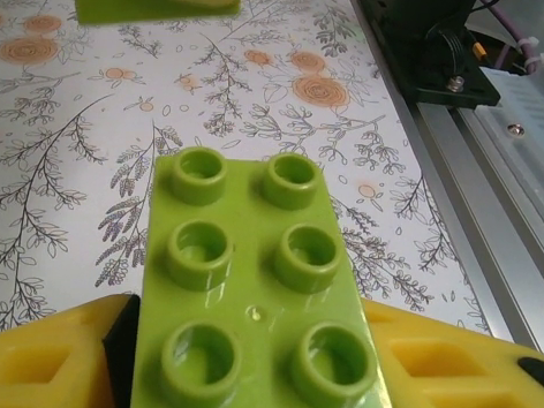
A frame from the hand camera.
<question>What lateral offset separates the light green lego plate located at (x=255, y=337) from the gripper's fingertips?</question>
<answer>Right by 0.1 inches</answer>
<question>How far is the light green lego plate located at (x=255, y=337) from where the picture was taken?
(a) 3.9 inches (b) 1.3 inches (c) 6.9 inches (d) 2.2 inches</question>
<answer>d</answer>
